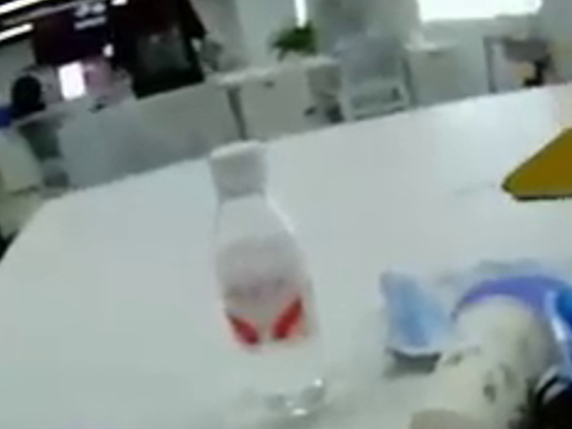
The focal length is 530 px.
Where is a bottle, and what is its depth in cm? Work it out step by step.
Location: (260, 269)
Edge pixels: (219, 289), (306, 272)
Apparent size = √((306 - 219)² + (289 - 272)²) = 89 px
Actual size ≈ 5.1 cm
Depth = focal length · actual size / apparent size = 530 · 5.1 / 89 = 30.4 cm
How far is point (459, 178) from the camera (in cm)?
73.5
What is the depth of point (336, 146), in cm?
102.3
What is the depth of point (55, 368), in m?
0.416
